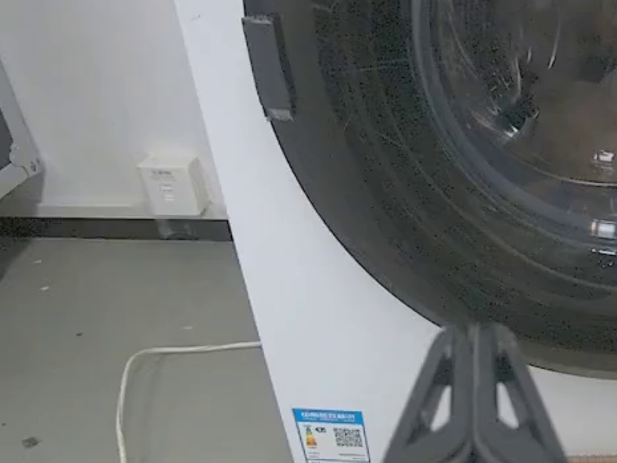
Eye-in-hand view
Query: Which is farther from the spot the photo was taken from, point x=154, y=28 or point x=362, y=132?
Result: Point x=154, y=28.
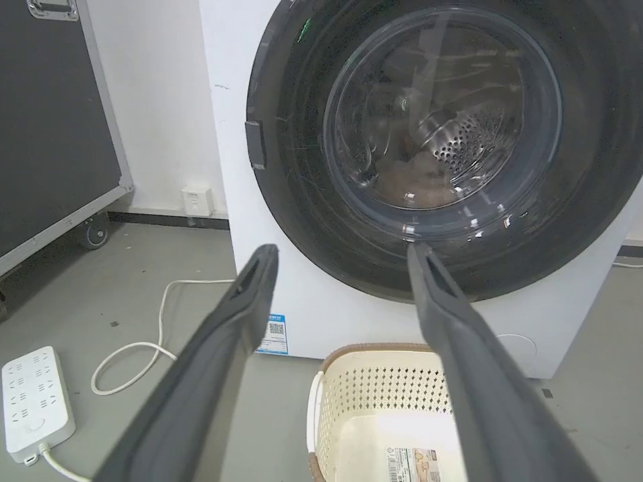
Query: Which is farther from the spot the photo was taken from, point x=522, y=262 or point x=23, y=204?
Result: Point x=23, y=204.
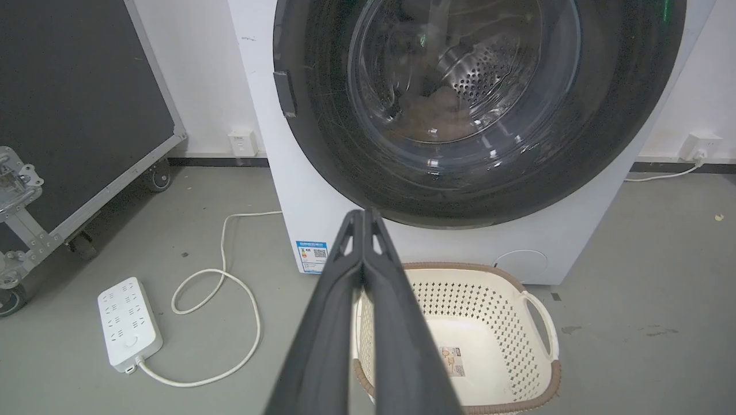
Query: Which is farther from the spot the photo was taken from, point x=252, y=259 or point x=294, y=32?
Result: Point x=252, y=259.
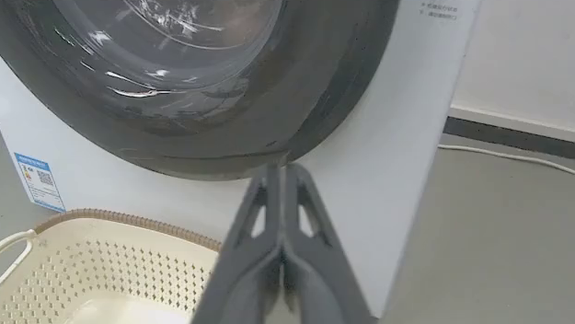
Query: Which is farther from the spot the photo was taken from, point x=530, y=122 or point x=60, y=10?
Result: Point x=530, y=122.
